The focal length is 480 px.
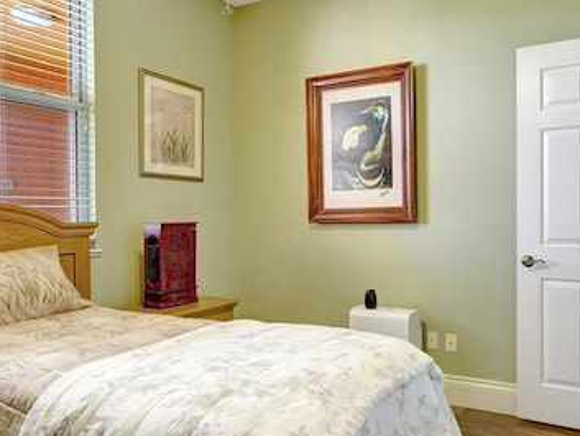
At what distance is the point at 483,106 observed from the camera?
2.93m

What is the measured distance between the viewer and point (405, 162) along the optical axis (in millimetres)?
3183

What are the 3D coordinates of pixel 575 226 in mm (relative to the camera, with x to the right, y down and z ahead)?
(1597, 45, 2547)

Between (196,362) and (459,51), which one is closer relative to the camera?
(196,362)

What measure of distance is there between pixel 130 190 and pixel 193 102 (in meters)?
0.84

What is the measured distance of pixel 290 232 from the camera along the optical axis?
3733mm

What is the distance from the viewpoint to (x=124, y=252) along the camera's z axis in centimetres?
307

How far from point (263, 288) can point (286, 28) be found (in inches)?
79.3

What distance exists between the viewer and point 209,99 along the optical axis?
12.3 ft

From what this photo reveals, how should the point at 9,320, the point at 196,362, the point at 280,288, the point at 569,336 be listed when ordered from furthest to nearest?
1. the point at 280,288
2. the point at 569,336
3. the point at 9,320
4. the point at 196,362

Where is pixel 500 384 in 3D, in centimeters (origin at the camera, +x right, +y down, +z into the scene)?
(131, 103, 287)

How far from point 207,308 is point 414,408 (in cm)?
167

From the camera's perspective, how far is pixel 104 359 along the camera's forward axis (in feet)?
5.18

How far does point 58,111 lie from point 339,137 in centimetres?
175

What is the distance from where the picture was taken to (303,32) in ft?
11.9

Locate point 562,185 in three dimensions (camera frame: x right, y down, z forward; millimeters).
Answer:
(1536, -185, 2576)

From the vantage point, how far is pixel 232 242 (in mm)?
3944

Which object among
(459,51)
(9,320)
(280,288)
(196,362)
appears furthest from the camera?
(280,288)

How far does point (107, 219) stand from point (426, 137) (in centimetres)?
206

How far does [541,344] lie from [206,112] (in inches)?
109

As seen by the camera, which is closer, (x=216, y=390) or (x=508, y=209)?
(x=216, y=390)

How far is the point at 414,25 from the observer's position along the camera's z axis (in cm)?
318

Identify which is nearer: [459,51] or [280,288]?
[459,51]
